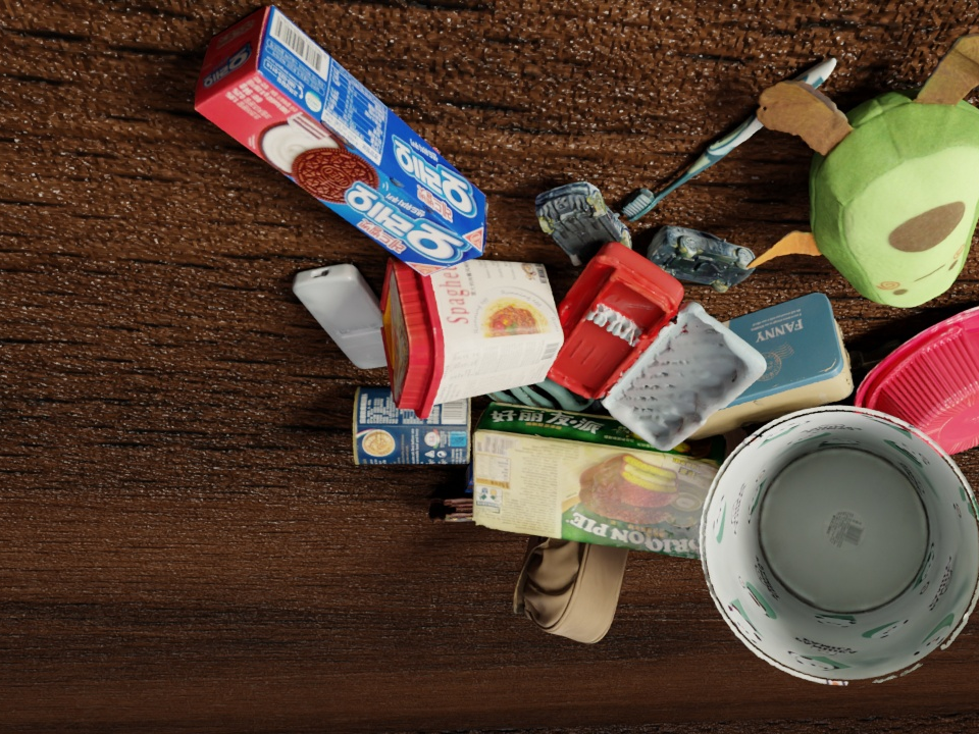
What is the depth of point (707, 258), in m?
0.72
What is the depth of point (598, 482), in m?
0.88
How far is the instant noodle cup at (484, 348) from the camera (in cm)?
74.5
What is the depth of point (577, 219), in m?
0.68
